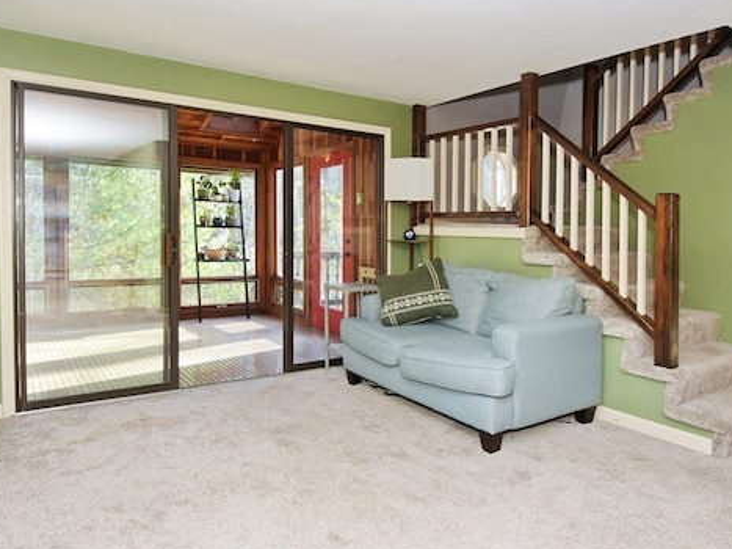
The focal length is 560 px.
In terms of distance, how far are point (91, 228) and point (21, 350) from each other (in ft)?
2.91

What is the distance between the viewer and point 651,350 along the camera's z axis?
3.54m

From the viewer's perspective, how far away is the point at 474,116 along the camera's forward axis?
6.38 meters

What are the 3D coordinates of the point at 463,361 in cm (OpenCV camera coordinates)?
(54, 49, 318)

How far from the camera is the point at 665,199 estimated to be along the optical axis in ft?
10.6

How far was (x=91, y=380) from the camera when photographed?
382 centimetres

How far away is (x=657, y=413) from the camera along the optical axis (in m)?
3.31

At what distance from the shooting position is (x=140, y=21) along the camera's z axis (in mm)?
3191

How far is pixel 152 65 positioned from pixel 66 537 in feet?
9.90

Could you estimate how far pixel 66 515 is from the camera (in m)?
2.29

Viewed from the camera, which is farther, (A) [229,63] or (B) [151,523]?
(A) [229,63]

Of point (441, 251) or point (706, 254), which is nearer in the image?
point (706, 254)

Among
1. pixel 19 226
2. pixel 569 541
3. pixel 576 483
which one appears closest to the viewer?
pixel 569 541

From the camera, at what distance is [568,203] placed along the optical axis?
540cm

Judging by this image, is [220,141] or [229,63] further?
[220,141]

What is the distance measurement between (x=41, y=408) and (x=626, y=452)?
352 cm

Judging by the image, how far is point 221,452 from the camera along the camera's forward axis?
2.97 m

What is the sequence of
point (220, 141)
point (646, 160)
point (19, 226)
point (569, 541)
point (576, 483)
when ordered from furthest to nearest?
point (220, 141) → point (646, 160) → point (19, 226) → point (576, 483) → point (569, 541)

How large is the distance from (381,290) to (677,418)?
2.03 metres

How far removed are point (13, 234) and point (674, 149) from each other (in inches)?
181

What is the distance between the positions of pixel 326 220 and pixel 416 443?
261 centimetres

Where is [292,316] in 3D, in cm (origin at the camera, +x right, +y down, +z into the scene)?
(-62, 35, 469)

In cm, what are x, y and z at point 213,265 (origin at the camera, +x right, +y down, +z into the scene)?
(-212, -12, 776)
